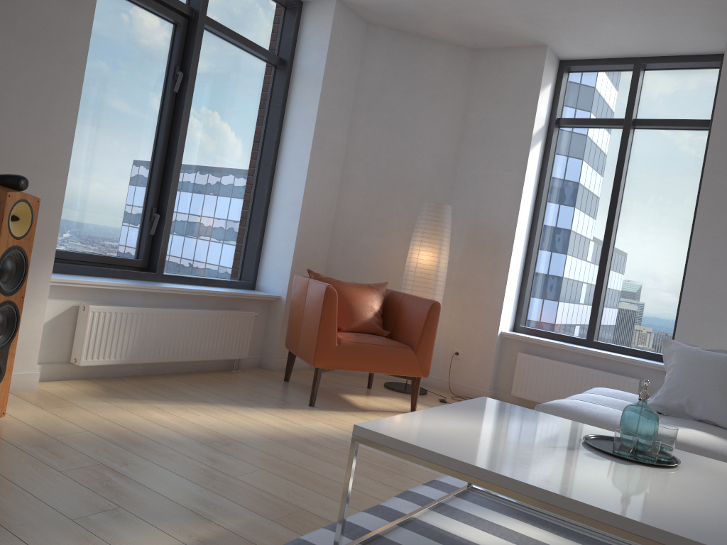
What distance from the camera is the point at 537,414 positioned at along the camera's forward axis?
270 centimetres

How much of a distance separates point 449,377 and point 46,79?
3.75 meters

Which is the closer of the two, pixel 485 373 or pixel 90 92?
pixel 90 92

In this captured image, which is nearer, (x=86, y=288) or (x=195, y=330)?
(x=86, y=288)

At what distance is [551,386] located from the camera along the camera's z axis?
499 cm

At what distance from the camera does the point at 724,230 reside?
4391 mm

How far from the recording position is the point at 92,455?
2.57 m

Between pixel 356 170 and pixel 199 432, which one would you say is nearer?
pixel 199 432

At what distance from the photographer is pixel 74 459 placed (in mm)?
2503

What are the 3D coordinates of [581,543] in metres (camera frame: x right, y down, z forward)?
(0.86, 1.07, 2.49)

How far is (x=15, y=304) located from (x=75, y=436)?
0.63m

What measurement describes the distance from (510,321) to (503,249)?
64 cm

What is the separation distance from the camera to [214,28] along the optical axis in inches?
178

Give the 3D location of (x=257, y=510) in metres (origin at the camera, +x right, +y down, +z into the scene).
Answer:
(-0.39, 0.87, 2.31)

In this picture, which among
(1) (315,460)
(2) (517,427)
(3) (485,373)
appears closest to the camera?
(2) (517,427)

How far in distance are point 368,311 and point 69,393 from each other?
1979 mm

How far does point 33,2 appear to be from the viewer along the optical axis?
10.1ft

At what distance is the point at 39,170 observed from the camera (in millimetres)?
3237

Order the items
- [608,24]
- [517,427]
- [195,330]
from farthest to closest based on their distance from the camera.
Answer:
1. [608,24]
2. [195,330]
3. [517,427]

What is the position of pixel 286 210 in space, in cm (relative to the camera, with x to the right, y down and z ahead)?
(-62, -50, 507)

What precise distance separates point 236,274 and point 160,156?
48.0 inches

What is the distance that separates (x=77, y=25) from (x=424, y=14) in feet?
8.94

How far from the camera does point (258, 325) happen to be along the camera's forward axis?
5008 millimetres
